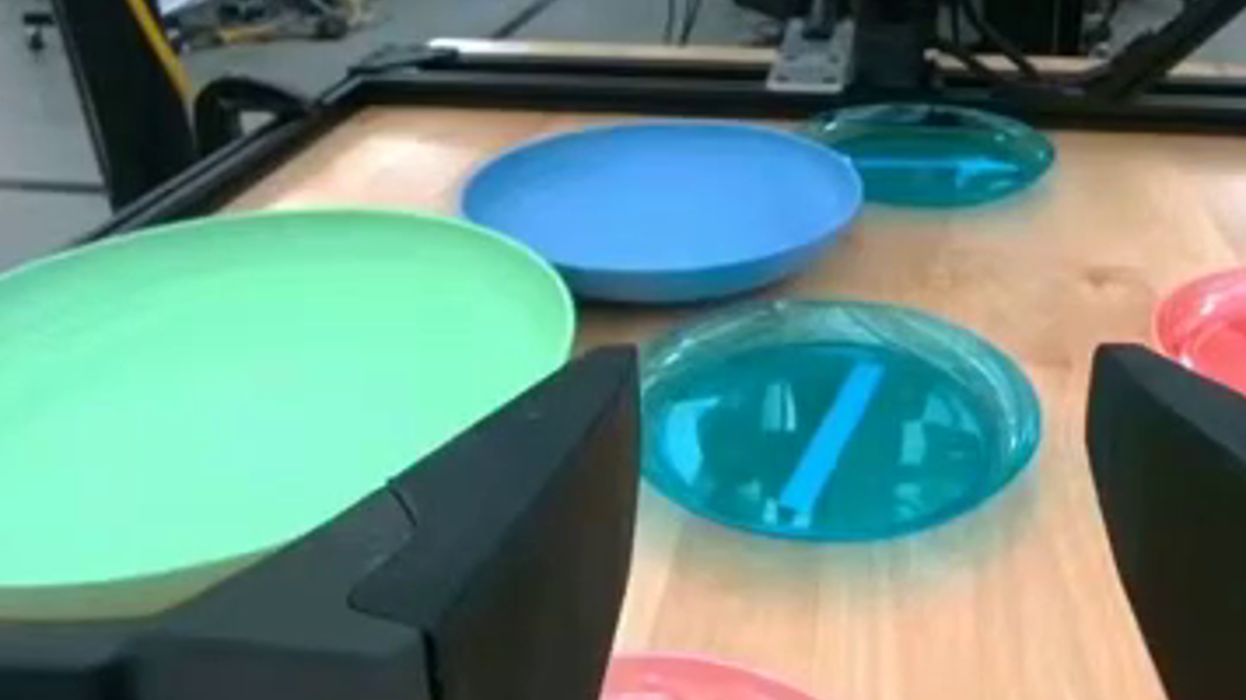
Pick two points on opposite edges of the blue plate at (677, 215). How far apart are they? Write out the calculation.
Physical size ≈ 19.5 cm
Edge pixels: (463, 213), (855, 213)
Size in the image = 855 − 463 = 392 px
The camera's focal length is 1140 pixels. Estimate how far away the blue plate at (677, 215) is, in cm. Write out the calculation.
Depth = focal length × physical size ÷ size in the image = 1140 × 19.5 ÷ 392 = 56.7 cm
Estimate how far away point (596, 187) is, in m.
0.62
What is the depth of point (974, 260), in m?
0.55
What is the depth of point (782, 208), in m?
0.59
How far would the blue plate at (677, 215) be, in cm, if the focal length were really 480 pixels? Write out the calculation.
Depth = focal length × physical size ÷ size in the image = 480 × 19.5 ÷ 392 = 23.9 cm
